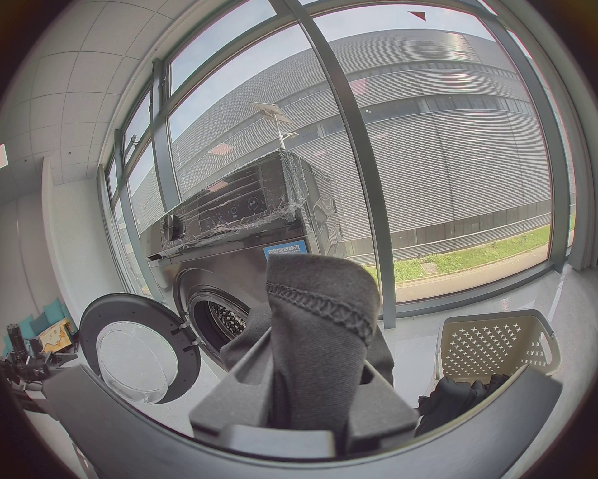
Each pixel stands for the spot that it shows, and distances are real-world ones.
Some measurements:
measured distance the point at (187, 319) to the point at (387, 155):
106.0 cm.
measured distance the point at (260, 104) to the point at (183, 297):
106.1 cm.
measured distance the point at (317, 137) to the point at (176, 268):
81.4 cm.
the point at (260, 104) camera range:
78.6 cm.
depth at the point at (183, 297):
41.1 cm.
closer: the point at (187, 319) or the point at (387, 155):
The point at (187, 319).
